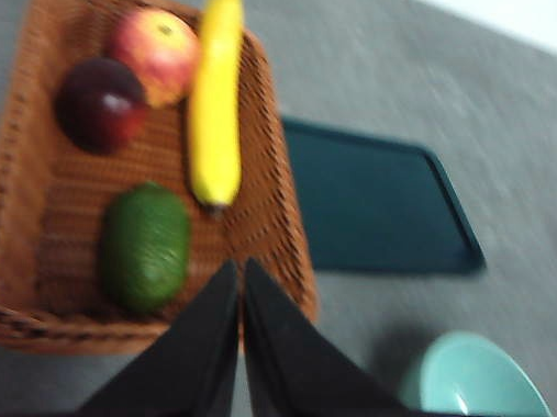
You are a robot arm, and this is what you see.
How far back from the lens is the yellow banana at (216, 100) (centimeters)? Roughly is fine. Depth: 40 cm.
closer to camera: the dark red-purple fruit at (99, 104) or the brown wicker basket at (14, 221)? The closer one is the brown wicker basket.
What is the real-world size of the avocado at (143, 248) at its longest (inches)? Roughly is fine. Around 3 in, longest side.
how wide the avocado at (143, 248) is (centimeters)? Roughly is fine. My estimate is 5 cm.
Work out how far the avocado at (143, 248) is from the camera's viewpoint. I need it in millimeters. I'd say 286 mm.
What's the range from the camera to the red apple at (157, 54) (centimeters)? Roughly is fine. Close to 37 cm.
